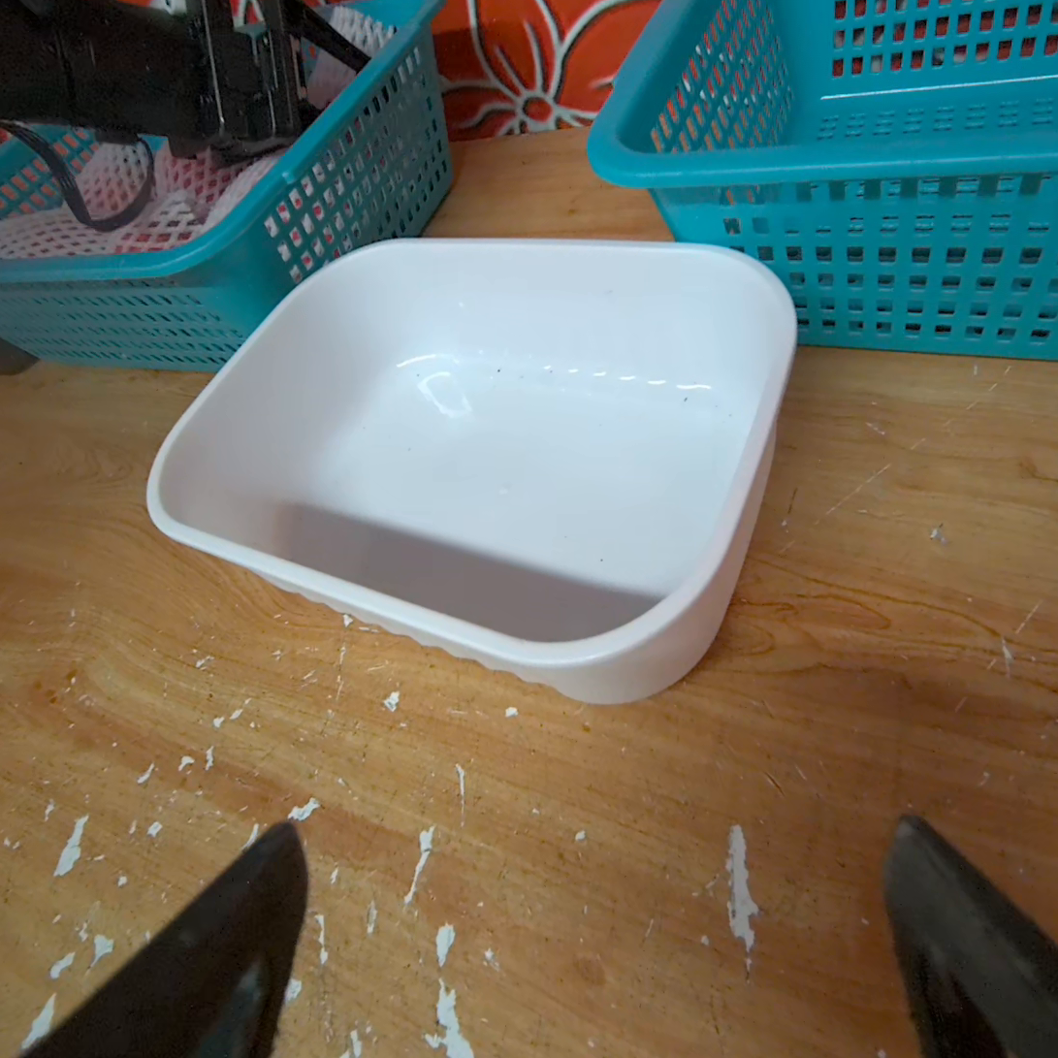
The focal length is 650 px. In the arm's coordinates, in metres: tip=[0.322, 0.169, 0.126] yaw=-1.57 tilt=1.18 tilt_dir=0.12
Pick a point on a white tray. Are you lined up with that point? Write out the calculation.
White tray: pixel (479, 442)
Going straight down, the gripper lands at: (713, 956)
Gap right in the picture ≈ -0.095 m
Gap up in the picture ≈ 0.198 m
Picture right, in the arm's axes = (cos(yaw), sin(yaw)) = (cos(-1.57), sin(-1.57)) = (0.001, -1.000)
Picture up, in the arm's axes = (-sin(yaw), cos(yaw)) = (1.000, 0.001)
Move = gap right * picture right + gap up * picture up = -0.095 * (0.001, -1.000) + 0.198 * (1.000, 0.001) = (0.198, 0.095) m
Target = tip + move = (0.322, 0.169) + (0.198, 0.095) = (0.520, 0.264) m
Distance to move = sqrt(0.198^2 + 0.095^2) = 0.220 m
Lined up (within 0.02 m)? 0.220 >= 0.02, so no
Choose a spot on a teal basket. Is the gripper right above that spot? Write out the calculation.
Teal basket: pixel (900, 103)
Going straight down, the gripper lands at: (713, 956)
Gap right in the picture ≈ 0.151 m
Gap up in the picture ≈ 0.383 m
Picture right, in the arm's axes = (cos(yaw), sin(yaw)) = (cos(-1.57), sin(-1.57)) = (0.001, -1.000)
Picture up, in the arm's axes = (-sin(yaw), cos(yaw)) = (1.000, 0.001)
Move = gap right * picture right + gap up * picture up = 0.151 * (0.001, -1.000) + 0.383 * (1.000, 0.001) = (0.383, -0.151) m
Target = tip + move = (0.322, 0.169) + (0.383, -0.151) = (0.705, 0.018) m
Distance to move = sqrt(0.383^2 + (-0.151)^2) = 0.412 m
Lined up (within 0.02 m)? 0.412 >= 0.02, so no
